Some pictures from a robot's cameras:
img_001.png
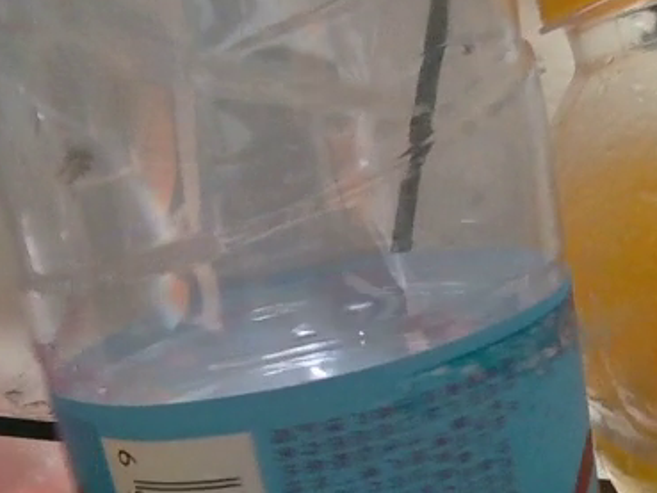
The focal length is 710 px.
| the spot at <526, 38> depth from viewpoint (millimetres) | 136 |
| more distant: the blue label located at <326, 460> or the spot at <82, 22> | spot at <82, 22> |
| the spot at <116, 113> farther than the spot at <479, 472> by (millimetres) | 60 |
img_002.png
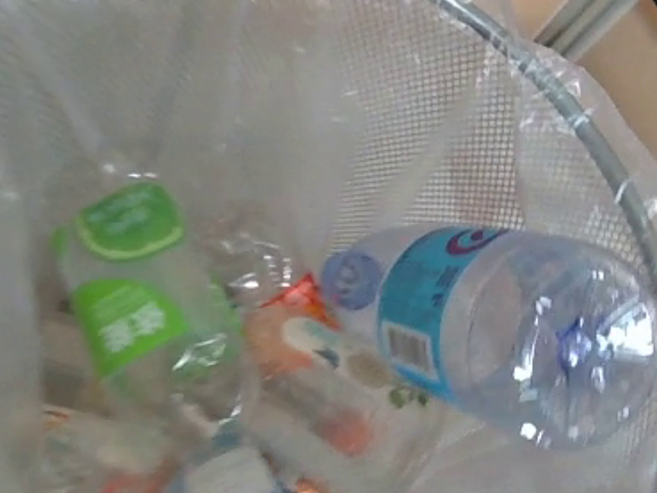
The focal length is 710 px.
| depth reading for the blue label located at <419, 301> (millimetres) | 259 |
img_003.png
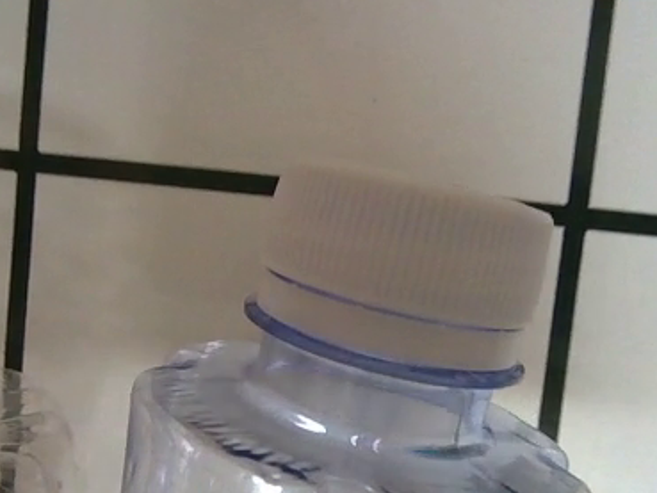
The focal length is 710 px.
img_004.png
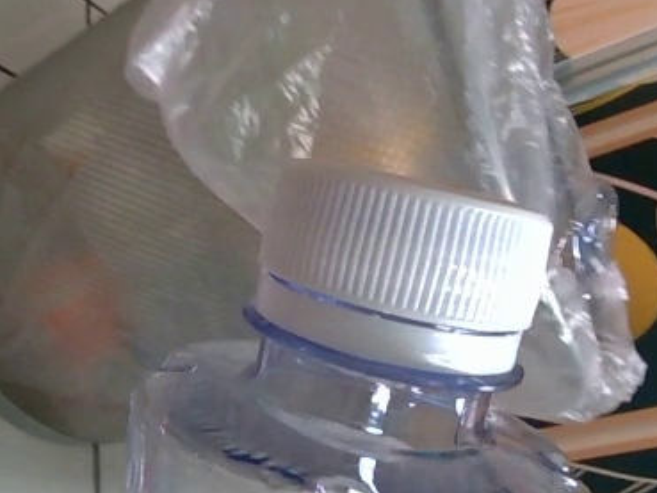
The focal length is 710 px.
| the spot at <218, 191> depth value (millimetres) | 222 |
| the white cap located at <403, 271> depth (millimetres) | 71 |
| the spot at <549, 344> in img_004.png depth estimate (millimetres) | 228 |
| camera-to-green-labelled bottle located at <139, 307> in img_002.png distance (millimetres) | 275 |
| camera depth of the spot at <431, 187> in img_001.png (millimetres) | 133 |
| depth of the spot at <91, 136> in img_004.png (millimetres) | 279 |
